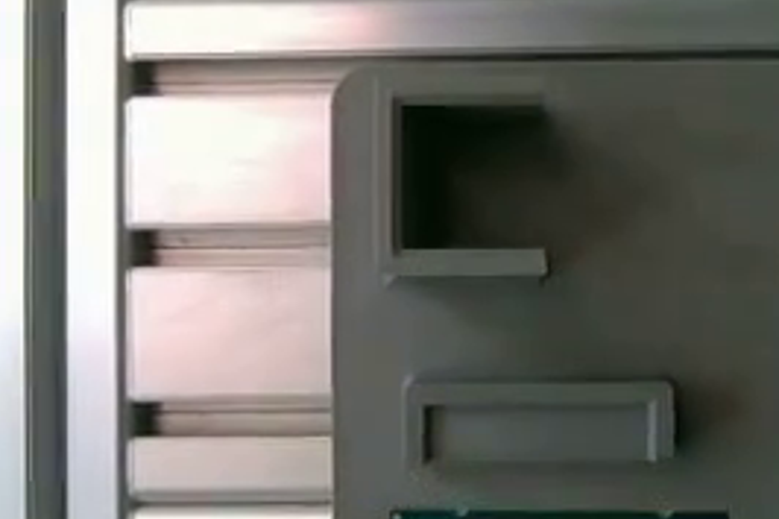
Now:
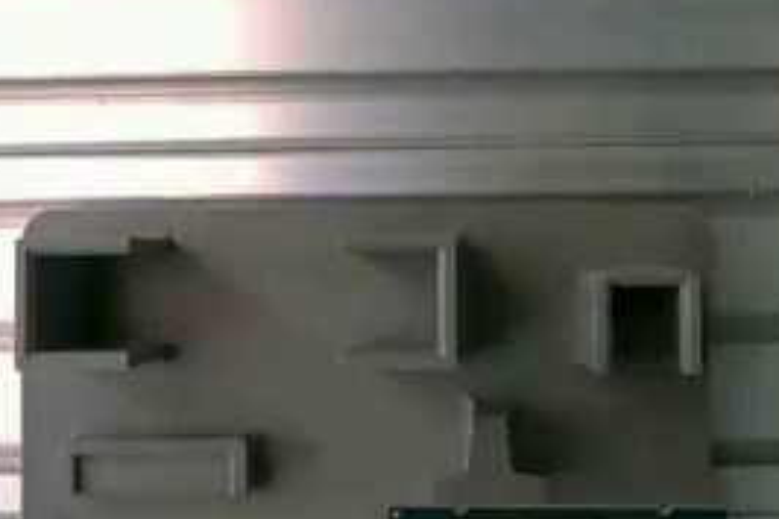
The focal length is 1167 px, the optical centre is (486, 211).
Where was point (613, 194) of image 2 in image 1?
out of view
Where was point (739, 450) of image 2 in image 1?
out of view
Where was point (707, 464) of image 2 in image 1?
out of view
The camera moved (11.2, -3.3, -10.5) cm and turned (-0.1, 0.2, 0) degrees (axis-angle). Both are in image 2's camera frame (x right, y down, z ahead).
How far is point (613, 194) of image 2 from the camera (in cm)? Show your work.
Match in image 1: out of view, so can't triangulate
Depth ≈ 37.6 cm
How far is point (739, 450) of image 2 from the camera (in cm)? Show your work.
Match in image 1: out of view, so can't triangulate
Depth ≈ 37.2 cm
